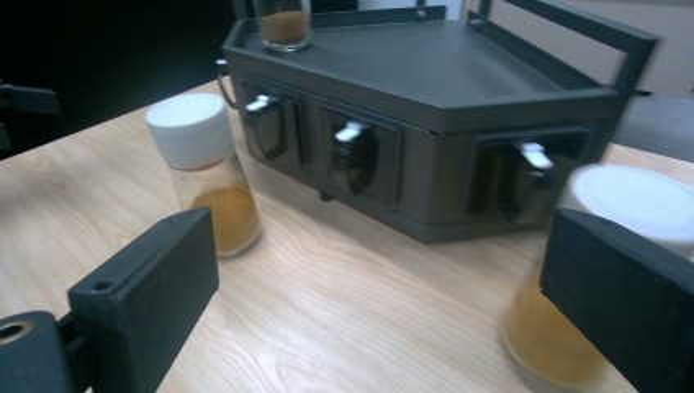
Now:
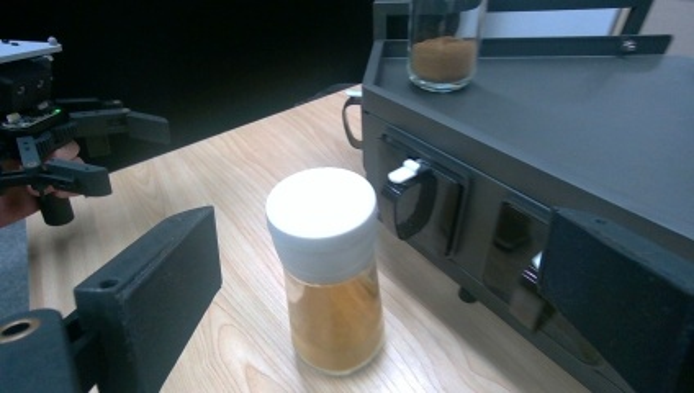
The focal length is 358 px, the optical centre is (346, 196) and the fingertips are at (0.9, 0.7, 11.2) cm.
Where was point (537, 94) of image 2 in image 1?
[358, 47]
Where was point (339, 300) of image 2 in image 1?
[221, 200]
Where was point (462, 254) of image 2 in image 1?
[313, 164]
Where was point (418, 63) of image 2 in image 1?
[266, 30]
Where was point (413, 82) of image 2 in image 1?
[267, 47]
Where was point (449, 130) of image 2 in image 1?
[284, 67]
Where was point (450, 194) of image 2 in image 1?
[293, 115]
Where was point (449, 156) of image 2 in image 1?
[287, 87]
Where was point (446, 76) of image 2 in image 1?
[288, 37]
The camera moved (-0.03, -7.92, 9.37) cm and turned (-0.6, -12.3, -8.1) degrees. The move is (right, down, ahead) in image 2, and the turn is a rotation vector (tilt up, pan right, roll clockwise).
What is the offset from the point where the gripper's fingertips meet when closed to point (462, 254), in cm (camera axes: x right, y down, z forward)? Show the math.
Same point in image 1: (313, 164)
Lens distortion: small
Without the rotation = (313, 164) rotated by (0.6, 12.3, 8.1) degrees = (395, 161)
Shift in y = 161 - 254 = -93 px
Pixels from centre = 161 - 196 = -35 px
Depth = (focal length · move down - pixels from centre · move ahead) / shift = (358 · (-7.92) - (-35) · 9.37) / (-93) = (-2835.36 - (-327.95)) / (-93) = -2507.41 / (-93) = 27.0 cm
Right of the camera = (x - centre x) · depth / focal length = (462 - 346) · 27.0 / 358 = 8.7 cm
Down from the camera = (y - centre y) · depth / focal length = (254 - 196) · 27.0 / 358 = 4.4 cm
Offset = (right, down, depth) - fingertips = (8.7, 4.4, 27.0) - (0.9, 0.7, 11.2) = (7.8, 3.7, 15.8) cm
Would the fingertips close on that exact spot? no
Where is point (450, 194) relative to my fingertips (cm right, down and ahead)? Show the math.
Same point in image 1: (293, 115)
Lens distortion: small
Without the rotation = (293, 115) rotated by (0.6, 12.3, 8.1) degrees = (382, 110)
Shift in y = 110 - 194 = -84 px
Pixels from centre = 110 - 196 = -86 px
Depth = (focal length · move down - pixels from centre · move ahead) / shift = (358 · (-7.92) - (-86) · 9.37) / (-84) = (-2835.36 - (-805.82)) / (-84) = -2029.54 / (-84) = 24.2 cm
Right of the camera = (x - centre x) · depth / focal length = (450 - 346) · 24.2 / 358 = 7.0 cm
Down from the camera = (y - centre y) · depth / focal length = (194 - 196) · 24.2 / 358 = -0.1 cm
Offset = (right, down, depth) - fingertips = (7.0, -0.1, 24.2) - (0.9, 0.7, 11.2) = (6.1, -0.8, 13.0) cm
Would the fingertips close on that exact spot? no
